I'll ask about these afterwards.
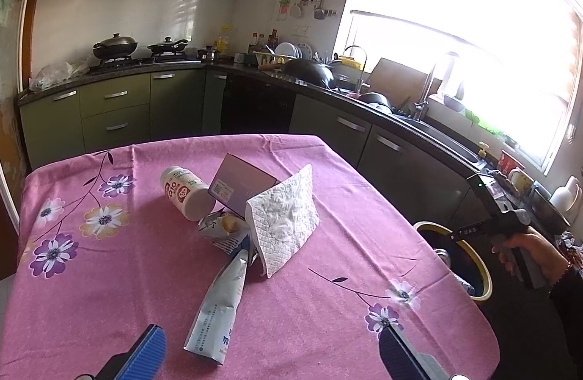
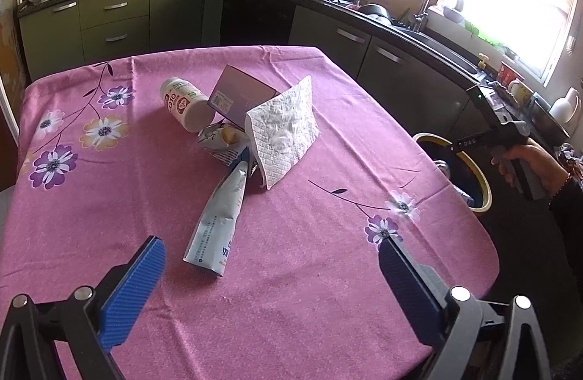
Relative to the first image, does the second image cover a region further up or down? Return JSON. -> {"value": "down"}
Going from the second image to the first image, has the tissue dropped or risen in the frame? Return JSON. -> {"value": "dropped"}
